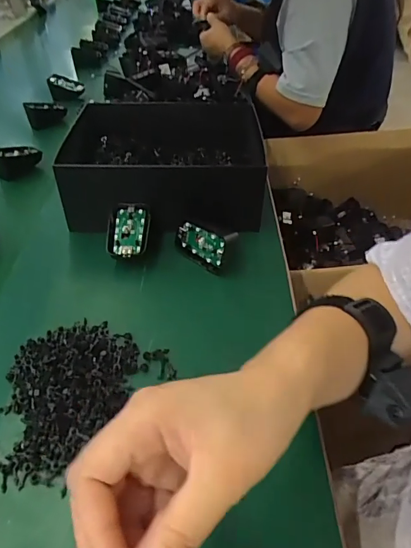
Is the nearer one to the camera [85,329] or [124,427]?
[124,427]

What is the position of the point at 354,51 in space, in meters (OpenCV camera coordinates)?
(0.266, -0.396, 0.754)

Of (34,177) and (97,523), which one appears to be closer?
(97,523)

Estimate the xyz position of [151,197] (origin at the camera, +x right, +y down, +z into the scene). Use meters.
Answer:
(-0.060, -0.085, 0.464)

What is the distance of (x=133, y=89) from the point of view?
25.78 inches

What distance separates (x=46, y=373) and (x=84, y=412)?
5.5cm

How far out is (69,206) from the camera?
1.536 feet

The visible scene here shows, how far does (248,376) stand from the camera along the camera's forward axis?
0.208 meters

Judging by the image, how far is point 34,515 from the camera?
0.891 ft

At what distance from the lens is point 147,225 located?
0.457m

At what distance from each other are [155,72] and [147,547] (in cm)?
72.8

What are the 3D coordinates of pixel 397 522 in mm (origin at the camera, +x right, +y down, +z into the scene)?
(138, 179, 298)

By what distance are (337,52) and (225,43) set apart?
0.786ft

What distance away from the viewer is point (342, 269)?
1.884 ft

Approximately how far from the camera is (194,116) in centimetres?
56.3

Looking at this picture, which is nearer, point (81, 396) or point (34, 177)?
point (81, 396)

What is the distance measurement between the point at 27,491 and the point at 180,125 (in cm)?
46.0

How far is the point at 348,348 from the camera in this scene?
259 mm

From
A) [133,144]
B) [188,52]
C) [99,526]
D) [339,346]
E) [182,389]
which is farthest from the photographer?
[188,52]

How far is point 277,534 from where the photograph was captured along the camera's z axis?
0.278m

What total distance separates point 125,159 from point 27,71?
0.911 m

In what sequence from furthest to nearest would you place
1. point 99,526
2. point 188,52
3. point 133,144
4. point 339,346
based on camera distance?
point 188,52
point 133,144
point 339,346
point 99,526

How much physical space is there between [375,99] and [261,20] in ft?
1.025
